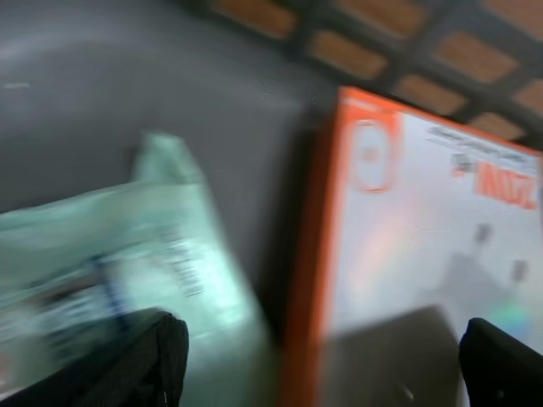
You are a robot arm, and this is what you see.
what's the side-to-side gap from the fingers to the teal packet
[1] 7 cm to the left [2] 7 cm to the right
1
How far forward is the teal packet, measured from the fingertips along where the gripper points? No need to be exact.
1 cm
